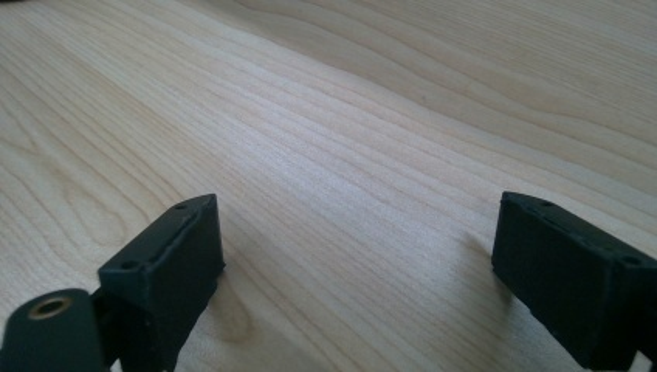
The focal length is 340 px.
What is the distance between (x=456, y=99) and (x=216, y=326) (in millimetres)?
118

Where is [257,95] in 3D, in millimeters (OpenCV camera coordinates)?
(-28, -36, 135)

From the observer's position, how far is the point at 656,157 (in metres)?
0.122

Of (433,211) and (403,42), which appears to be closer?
(433,211)

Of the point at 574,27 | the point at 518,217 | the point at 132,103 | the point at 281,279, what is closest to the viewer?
the point at 518,217

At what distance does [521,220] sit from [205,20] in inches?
6.09

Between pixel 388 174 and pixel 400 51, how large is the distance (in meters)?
0.063

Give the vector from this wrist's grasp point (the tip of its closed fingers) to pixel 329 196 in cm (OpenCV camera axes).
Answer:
(-0.8, -0.3, 0.2)

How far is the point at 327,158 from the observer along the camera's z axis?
0.121m

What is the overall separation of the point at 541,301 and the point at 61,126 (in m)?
0.165

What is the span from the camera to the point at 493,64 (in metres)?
0.144

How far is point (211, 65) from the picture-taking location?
14.2cm

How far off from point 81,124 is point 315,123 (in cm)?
8.9

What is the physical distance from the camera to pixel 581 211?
0.112 m

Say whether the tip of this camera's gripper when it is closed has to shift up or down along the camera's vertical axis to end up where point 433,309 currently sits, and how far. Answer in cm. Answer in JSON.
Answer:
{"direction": "down", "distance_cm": 2.9}

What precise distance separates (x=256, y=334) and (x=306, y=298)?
17 mm

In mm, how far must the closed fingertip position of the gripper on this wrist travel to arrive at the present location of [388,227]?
13

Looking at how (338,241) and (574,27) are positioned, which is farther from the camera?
(574,27)

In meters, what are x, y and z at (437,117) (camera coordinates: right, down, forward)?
(0.043, -0.027, 0.131)

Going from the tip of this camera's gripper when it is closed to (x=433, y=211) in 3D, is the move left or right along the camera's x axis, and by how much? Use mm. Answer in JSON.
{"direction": "right", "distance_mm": 26}

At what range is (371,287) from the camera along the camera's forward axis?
0.327 ft

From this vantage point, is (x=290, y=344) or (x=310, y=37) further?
(x=310, y=37)

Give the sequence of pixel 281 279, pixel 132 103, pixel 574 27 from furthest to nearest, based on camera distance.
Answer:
pixel 574 27 > pixel 132 103 > pixel 281 279

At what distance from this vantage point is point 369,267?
4.04 inches

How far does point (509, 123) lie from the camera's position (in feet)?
0.424

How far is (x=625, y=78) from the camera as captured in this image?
0.461 ft

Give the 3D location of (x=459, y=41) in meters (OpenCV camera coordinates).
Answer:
(0.059, -0.065, 0.151)
